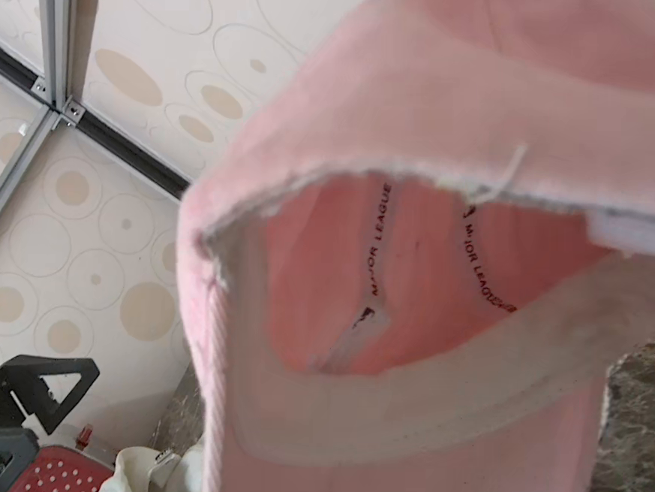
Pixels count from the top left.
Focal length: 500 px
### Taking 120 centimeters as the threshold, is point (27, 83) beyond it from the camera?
no

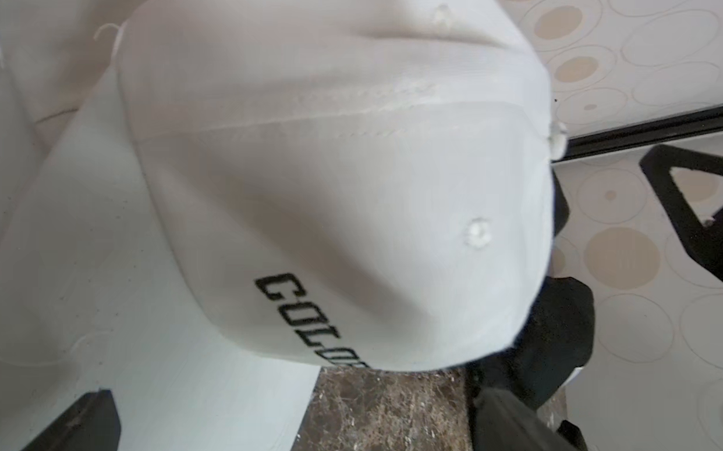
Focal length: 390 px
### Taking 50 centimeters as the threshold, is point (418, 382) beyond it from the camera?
no

